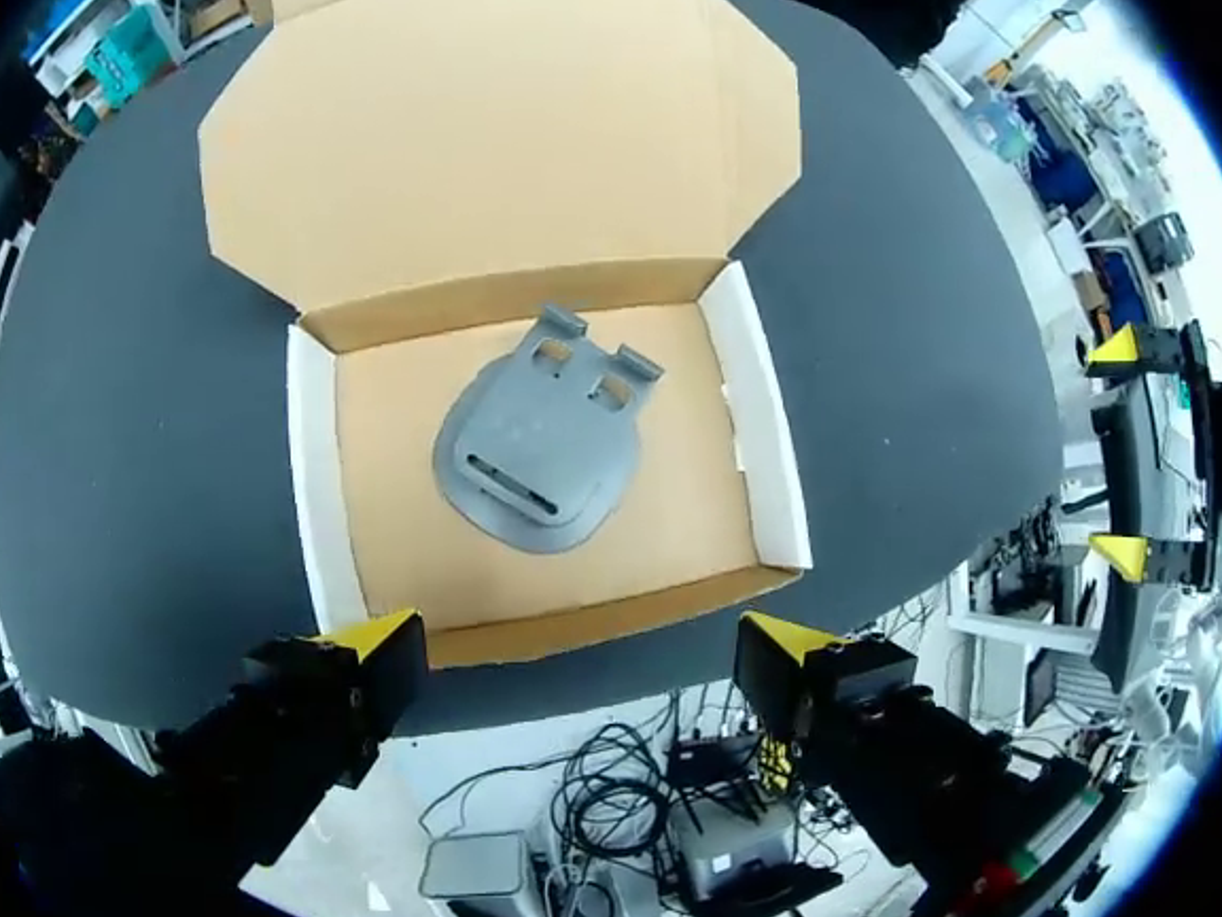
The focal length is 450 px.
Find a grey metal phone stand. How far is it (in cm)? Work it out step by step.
Location: (537, 446)
Opposite edges: (487, 534), (599, 346)
Apparent size = √((599 - 487)² + (534 - 346)²) = 219 px
True size ≈ 9.3 cm
Distance from the camera = focal length · true size / apparent size = 450 · 9.3 / 219 = 19.1 cm
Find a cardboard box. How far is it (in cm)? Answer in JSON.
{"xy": [758, 451], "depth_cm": 18.5}
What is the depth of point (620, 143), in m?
0.145
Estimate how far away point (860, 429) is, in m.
0.221
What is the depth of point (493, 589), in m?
0.188
